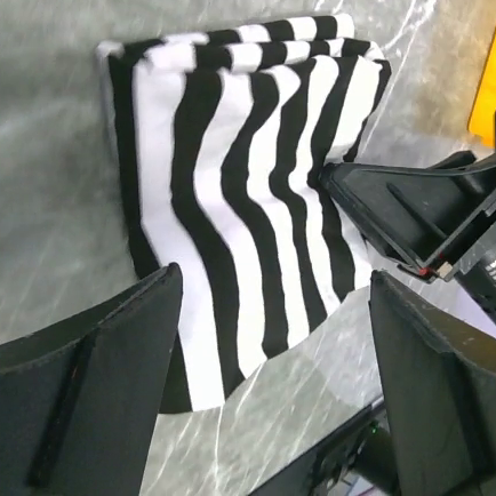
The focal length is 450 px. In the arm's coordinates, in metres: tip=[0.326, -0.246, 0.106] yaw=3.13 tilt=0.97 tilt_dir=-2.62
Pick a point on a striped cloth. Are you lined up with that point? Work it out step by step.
Striped cloth: pixel (229, 119)
Spot straight below the gripper: (126, 209)
Gap right in the picture ≈ 0.052 m
Gap up in the picture ≈ 0.034 m
Picture right, in the arm's axes = (cos(yaw), sin(yaw)) = (cos(3.13), sin(3.13)) = (-1.000, 0.012)
Picture up, in the arm's axes = (-sin(yaw), cos(yaw)) = (-0.012, -1.000)
Move = gap right · picture right + gap up · picture up = 0.052 · (-1.000, 0.012) + 0.034 · (-0.012, -1.000) = (-0.052, -0.033) m
Goal = tip + move = (0.326, -0.246) + (-0.052, -0.033) = (0.274, -0.279) m
Distance to move = √((-0.052)² + (-0.033)²) = 0.062 m
Lined up (within 0.02 m)? 0.062 ≥ 0.02, so no
